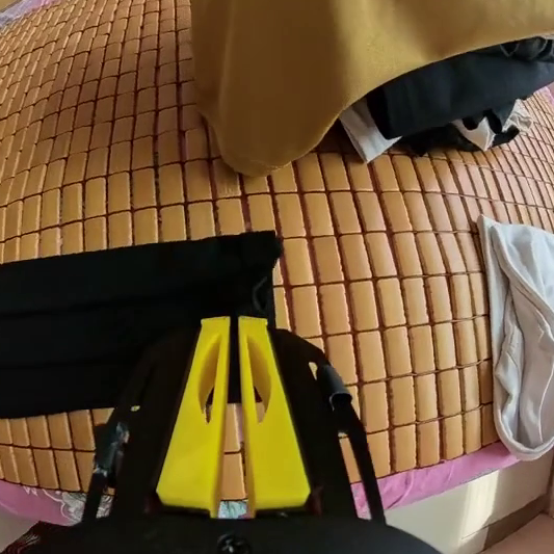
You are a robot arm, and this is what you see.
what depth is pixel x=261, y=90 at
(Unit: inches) 6.5
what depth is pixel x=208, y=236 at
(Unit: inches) 9.2
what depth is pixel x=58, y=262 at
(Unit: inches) 8.0
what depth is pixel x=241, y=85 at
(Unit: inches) 6.6
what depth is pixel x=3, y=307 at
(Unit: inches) 7.3
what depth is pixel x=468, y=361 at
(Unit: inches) 9.2
